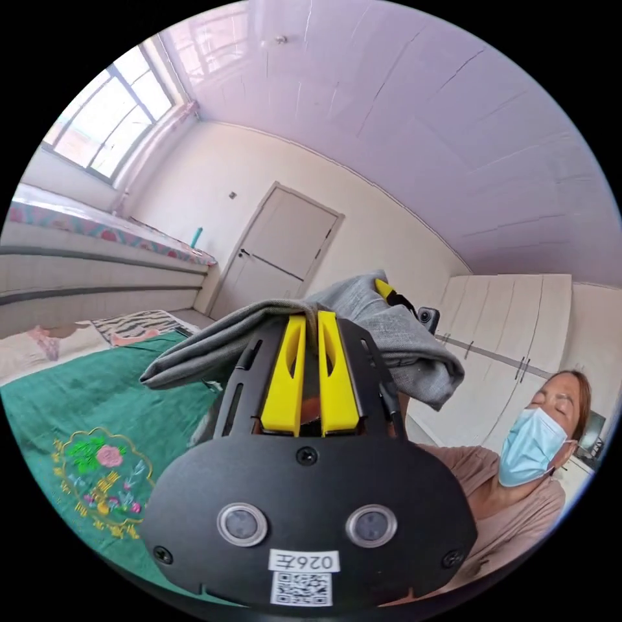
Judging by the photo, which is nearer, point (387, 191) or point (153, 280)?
point (153, 280)

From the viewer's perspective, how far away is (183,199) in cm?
269.3

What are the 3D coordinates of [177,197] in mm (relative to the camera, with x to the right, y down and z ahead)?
(-2791, -2462, 2653)

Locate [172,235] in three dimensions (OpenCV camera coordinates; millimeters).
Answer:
(-2758, -1603, 2761)

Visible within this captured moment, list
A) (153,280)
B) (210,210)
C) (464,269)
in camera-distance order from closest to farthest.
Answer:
(153,280) → (210,210) → (464,269)

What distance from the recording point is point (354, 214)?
3187 millimetres

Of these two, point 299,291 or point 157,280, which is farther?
point 299,291

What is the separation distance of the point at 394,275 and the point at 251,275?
278.9cm

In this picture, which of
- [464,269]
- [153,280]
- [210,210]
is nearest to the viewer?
[153,280]

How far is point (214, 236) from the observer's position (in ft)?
9.596

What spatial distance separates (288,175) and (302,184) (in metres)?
0.354

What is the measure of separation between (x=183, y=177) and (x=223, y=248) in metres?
2.087

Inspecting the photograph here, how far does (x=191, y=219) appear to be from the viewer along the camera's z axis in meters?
2.792

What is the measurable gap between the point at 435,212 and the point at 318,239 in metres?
2.696

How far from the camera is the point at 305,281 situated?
3.225 m

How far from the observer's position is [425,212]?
3225mm

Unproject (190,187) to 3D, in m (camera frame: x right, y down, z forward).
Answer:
(-2.510, -2.647, 2.672)

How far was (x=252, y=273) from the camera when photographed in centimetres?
310.8

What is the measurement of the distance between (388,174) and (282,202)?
2192mm

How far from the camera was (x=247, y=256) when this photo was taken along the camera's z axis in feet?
10.036

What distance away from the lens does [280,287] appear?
319.5 cm

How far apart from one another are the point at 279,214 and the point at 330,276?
1498mm
